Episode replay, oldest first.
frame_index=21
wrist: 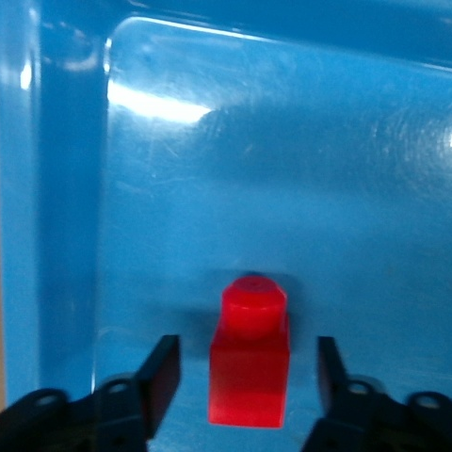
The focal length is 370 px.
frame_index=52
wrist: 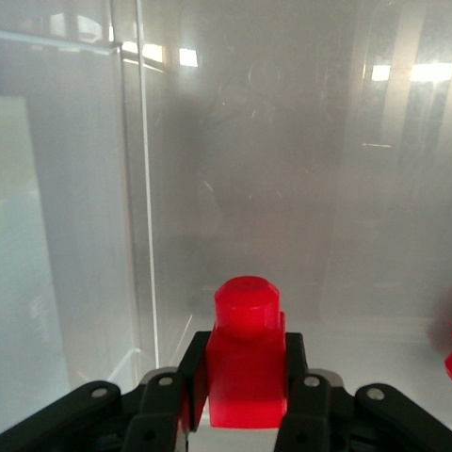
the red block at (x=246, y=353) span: 6.0 centimeters
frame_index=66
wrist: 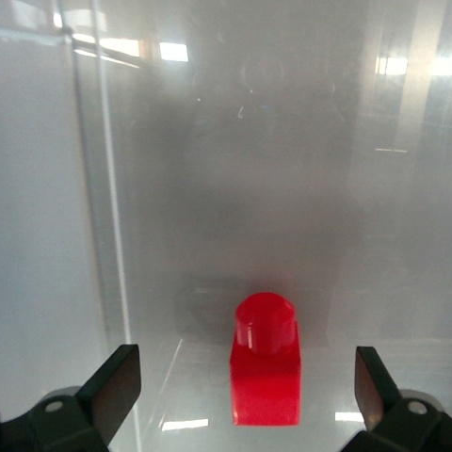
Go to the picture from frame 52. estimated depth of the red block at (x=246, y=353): 13.8 centimeters
